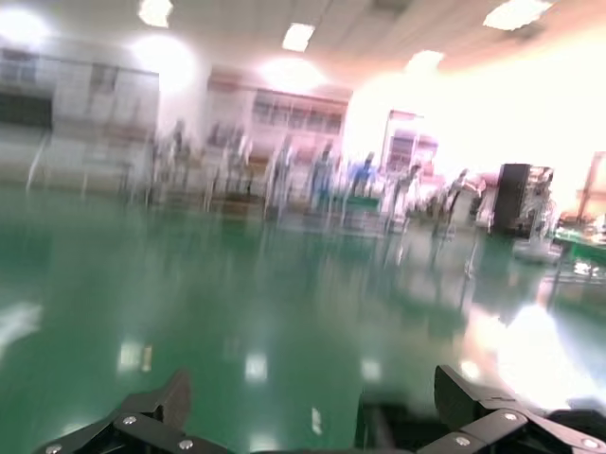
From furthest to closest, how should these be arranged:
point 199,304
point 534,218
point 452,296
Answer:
point 534,218
point 452,296
point 199,304

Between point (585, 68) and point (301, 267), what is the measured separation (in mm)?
5854

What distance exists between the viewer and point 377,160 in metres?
7.016

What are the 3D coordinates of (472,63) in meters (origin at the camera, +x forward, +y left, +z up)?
(6.638, -3.089, 2.915)

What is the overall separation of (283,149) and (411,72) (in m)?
2.899

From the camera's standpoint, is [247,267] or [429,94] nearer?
[247,267]

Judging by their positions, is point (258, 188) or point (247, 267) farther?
point (258, 188)

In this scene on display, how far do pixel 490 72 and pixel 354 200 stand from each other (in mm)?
3479

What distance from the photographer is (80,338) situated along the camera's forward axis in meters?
2.219

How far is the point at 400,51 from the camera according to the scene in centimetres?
664.2

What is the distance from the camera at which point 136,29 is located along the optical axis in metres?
6.607

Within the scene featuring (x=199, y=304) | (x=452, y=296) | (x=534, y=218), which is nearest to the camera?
(x=199, y=304)

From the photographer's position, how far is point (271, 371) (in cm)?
218.3

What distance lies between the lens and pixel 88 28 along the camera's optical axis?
6456 millimetres

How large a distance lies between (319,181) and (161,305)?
14.578 ft

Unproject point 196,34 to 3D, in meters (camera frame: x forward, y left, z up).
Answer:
(6.796, 1.917, 3.521)

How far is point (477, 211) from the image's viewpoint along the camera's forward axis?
444.6 centimetres

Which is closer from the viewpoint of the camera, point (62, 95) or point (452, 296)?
point (452, 296)

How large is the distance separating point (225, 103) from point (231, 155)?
0.988 metres

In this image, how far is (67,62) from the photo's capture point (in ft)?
21.122

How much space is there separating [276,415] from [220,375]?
0.426m

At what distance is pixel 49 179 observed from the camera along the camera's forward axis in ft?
20.960

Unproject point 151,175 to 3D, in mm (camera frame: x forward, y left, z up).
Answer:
(6594, 2660, 891)
